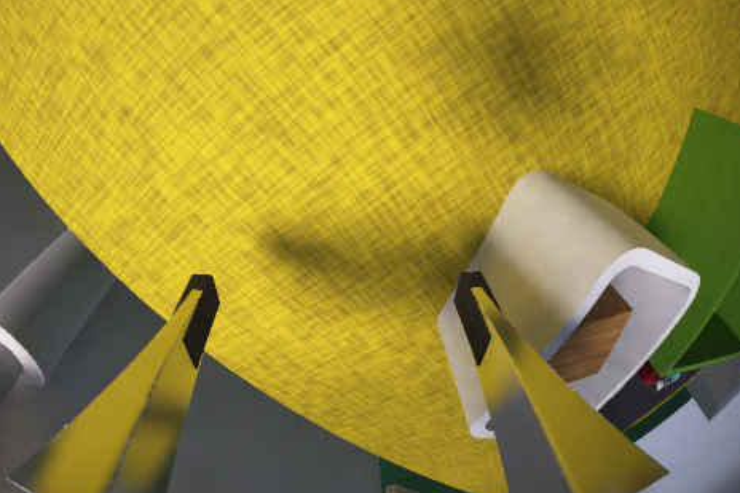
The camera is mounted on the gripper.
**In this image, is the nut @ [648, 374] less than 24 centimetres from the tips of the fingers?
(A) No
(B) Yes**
A

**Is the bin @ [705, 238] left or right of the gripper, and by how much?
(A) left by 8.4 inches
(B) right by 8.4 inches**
B

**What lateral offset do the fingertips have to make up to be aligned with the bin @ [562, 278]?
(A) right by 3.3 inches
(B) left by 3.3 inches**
A

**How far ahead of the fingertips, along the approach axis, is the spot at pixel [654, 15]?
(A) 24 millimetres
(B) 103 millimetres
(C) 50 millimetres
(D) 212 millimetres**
C

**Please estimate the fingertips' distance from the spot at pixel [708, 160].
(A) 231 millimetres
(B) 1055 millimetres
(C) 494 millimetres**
A

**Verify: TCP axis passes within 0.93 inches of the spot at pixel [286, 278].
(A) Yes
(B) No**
B

